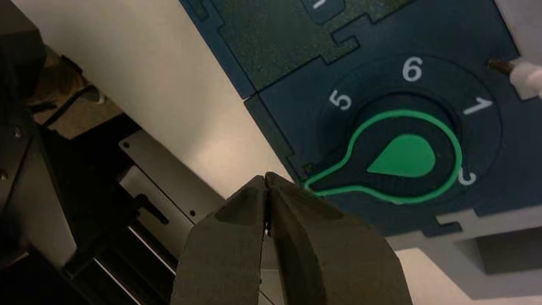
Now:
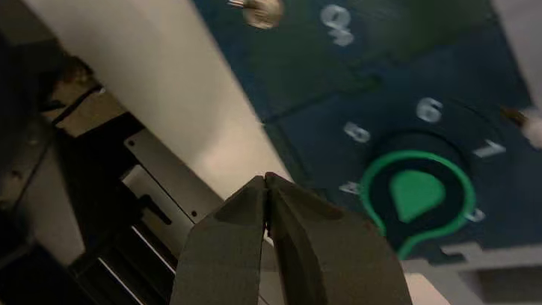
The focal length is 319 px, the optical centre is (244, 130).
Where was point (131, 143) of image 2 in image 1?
[126, 145]
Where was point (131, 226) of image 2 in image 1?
[127, 227]
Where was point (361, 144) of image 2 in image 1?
[343, 112]
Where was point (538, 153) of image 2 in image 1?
[528, 103]
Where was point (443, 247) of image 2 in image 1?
[438, 216]
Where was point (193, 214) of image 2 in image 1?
[192, 213]
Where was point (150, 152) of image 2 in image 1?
[145, 152]
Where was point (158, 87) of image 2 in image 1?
[146, 81]
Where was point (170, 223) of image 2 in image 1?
[167, 222]
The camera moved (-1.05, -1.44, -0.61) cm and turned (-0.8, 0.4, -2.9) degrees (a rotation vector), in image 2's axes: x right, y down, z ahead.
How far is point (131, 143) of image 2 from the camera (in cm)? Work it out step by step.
In image 1: (126, 145)
Lens distortion: small
Without the rotation = (126, 145) rotated by (0.8, -0.4, 2.9) degrees = (123, 135)
Shift in x = 123 − 131 = -8 px, too small to triangulate
Estimated depth ≈ 48.7 cm
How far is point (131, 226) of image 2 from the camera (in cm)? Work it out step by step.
In image 1: (127, 227)
Lens distortion: small
Without the rotation = (127, 227) rotated by (0.8, -0.4, 2.9) degrees = (120, 216)
Shift in x = 120 − 131 = -11 px
Pixels from centre = 120 − 244 = -124 px
Depth = (focal length × move right − pixels from centre × move ahead) / shift = (319 × (-1.05) − (-124) × (-0.61)) / (-11) = (-334.95 − 75.64) / (-11) = -410.59 / (-11) = 37.3 cm
